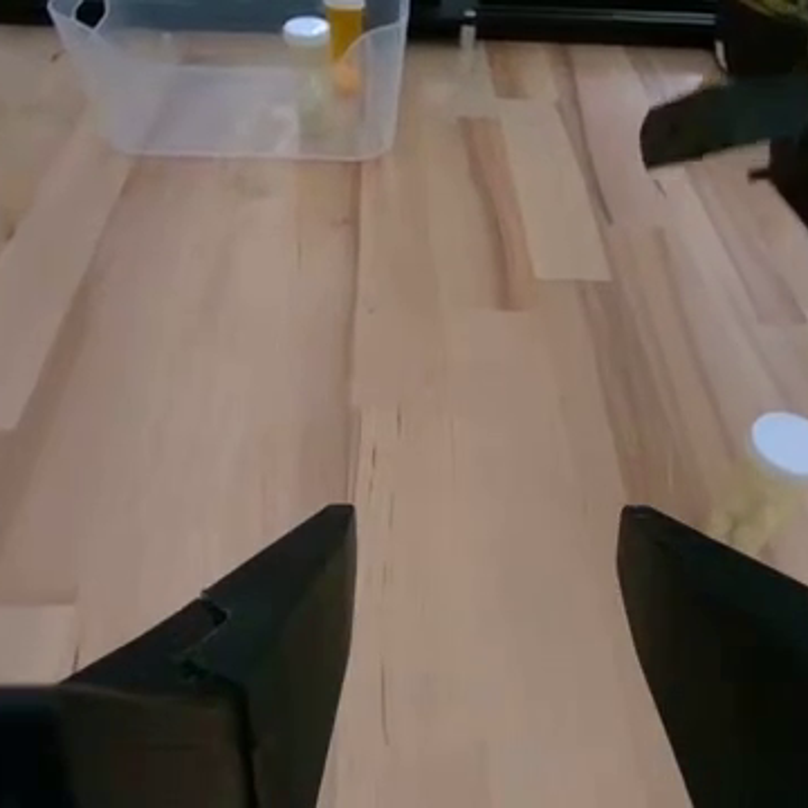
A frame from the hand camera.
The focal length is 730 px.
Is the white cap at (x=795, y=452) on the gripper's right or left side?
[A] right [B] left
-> A
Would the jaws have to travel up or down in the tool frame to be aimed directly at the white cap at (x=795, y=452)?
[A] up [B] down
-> B
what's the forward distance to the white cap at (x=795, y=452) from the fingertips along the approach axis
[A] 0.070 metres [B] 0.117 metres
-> B
